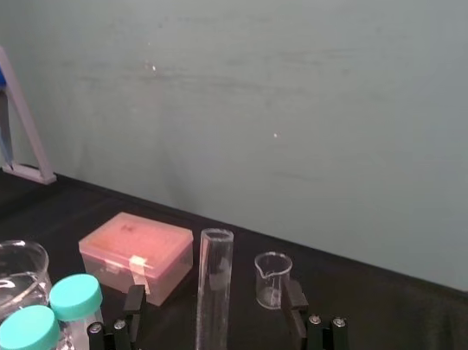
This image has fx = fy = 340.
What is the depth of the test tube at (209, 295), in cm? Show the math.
True size ≈ 1.8 cm
Edge pixels: (198, 295), (229, 297)
Size in the image = √((229 - 198)² + (297 - 295)²) = 31 px
Depth = focal length · true size / size in the image = 340 · 1.8 / 31 = 19.7 cm
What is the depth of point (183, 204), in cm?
98.9
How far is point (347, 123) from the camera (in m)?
0.651
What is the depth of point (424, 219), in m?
0.638
